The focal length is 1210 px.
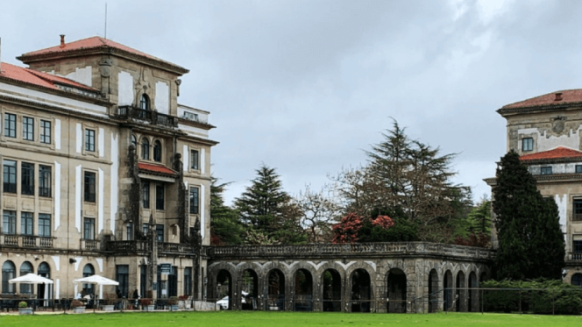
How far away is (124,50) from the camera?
7975 centimetres

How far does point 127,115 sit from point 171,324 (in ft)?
114

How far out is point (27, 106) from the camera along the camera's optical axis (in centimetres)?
7147

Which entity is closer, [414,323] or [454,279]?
[414,323]

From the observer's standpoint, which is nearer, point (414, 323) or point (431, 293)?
point (414, 323)

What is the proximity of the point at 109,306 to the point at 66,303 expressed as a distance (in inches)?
130

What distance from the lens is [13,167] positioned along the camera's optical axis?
231 ft

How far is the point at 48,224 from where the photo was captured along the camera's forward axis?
7332 centimetres

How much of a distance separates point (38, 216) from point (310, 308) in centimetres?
1889

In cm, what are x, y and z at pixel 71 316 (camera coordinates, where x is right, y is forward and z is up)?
(-1060, 5825, -736)

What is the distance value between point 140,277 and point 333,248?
500 inches

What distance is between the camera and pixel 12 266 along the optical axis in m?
69.7

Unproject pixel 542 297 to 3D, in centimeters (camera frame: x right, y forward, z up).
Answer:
(1518, 7252, -808)

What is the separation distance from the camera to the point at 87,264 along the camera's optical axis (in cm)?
7617

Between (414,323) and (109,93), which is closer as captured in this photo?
(414,323)

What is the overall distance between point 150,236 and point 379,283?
14976 mm

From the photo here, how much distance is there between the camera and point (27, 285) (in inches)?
2804

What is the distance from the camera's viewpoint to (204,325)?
45.9 m

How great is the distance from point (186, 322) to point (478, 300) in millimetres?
33235

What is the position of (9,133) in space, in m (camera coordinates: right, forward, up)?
(-16.39, 70.49, 1.73)

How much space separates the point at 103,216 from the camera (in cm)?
7807
